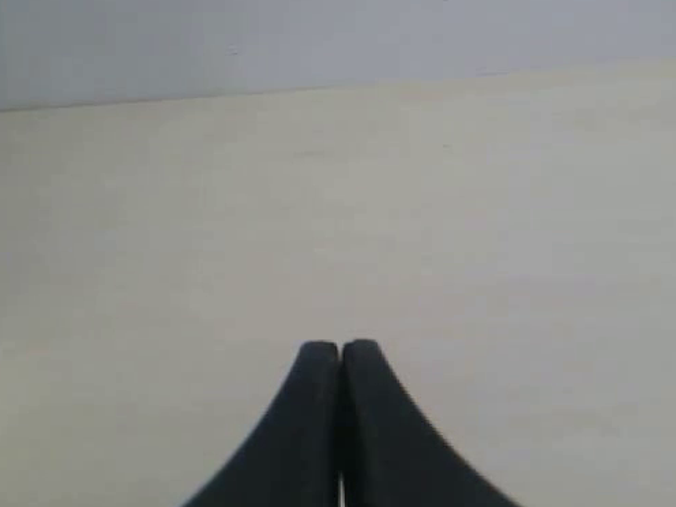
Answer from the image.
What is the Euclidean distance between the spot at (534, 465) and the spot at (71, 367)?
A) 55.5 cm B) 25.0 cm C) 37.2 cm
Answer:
B
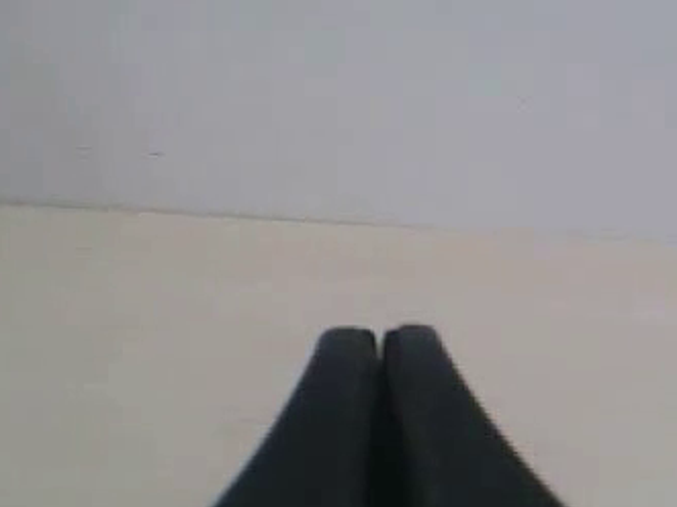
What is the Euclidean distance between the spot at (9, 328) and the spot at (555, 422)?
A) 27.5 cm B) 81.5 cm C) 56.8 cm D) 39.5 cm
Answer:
A
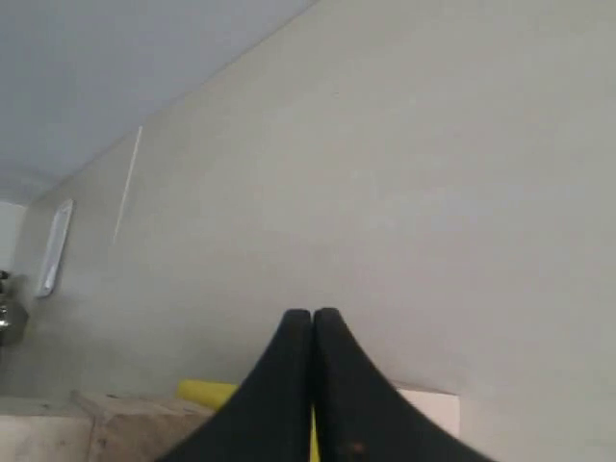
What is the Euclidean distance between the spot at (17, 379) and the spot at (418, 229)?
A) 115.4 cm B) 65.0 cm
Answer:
A
